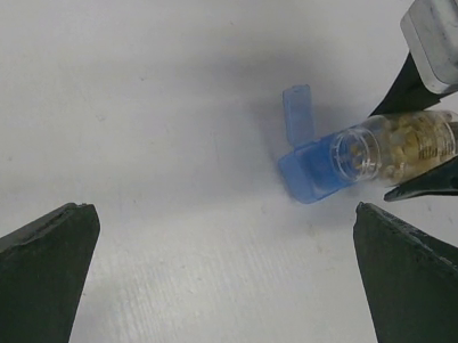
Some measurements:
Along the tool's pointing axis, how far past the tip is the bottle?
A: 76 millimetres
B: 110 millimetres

B: 110 millimetres

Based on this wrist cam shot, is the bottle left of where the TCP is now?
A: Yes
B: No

B: No

